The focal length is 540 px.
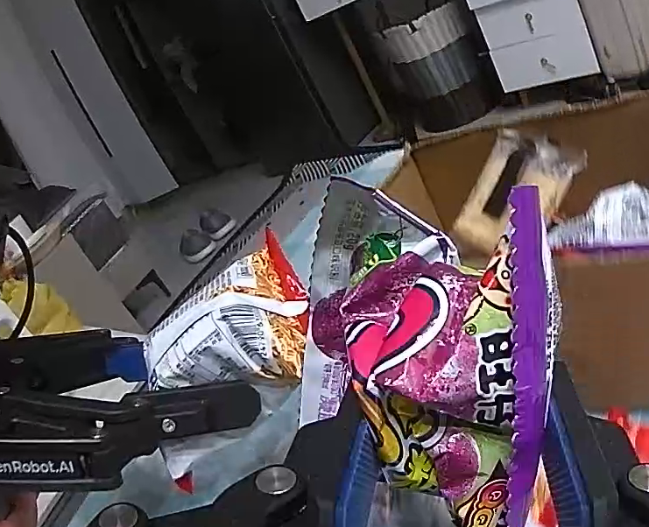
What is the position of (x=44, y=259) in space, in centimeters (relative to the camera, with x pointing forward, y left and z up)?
(133.6, 77.9, 0.5)

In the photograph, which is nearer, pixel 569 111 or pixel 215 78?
pixel 569 111

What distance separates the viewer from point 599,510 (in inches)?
2.64

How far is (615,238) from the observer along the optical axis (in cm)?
25.0

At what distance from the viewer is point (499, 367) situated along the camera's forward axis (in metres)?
0.101

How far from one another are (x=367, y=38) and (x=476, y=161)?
2002 mm

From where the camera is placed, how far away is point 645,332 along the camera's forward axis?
0.202 m

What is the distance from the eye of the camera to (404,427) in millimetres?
113

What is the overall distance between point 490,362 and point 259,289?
4.59 inches

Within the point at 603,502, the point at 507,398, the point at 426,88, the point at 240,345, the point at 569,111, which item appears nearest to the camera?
the point at 603,502

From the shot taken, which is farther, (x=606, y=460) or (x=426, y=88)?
(x=426, y=88)

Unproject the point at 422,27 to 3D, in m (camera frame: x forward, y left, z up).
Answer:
(1.814, -0.327, 0.863)

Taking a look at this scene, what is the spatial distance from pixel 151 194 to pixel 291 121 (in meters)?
1.579

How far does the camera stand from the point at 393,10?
6.889 feet

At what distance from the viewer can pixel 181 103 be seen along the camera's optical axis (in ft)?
9.450

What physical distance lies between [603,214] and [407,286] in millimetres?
191

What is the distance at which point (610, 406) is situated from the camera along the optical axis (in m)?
0.241

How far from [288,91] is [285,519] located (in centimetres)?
238.0

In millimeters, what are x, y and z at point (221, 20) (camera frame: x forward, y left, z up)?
(2243, 516, 1074)

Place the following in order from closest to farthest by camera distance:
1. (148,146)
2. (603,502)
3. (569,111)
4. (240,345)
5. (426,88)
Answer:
(603,502) → (240,345) → (569,111) → (426,88) → (148,146)

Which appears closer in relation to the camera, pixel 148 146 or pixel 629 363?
pixel 629 363

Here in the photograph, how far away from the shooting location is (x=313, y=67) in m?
2.199

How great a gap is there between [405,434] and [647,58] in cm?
178.3
